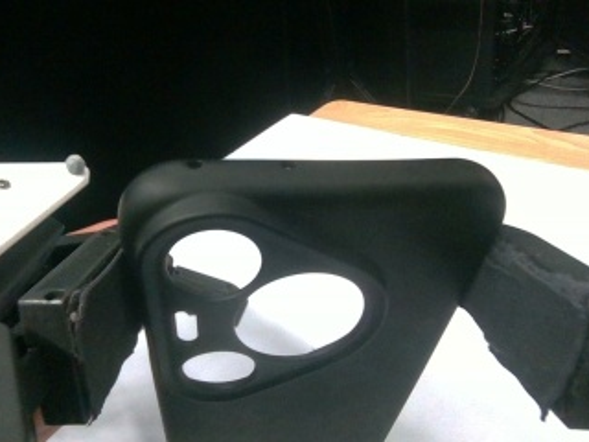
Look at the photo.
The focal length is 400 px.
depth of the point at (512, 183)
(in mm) 395 mm
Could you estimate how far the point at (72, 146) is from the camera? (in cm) 93.0 cm
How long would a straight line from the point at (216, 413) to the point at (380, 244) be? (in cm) 5.8 cm
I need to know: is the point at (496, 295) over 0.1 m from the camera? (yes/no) no
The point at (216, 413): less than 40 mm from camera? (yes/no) no
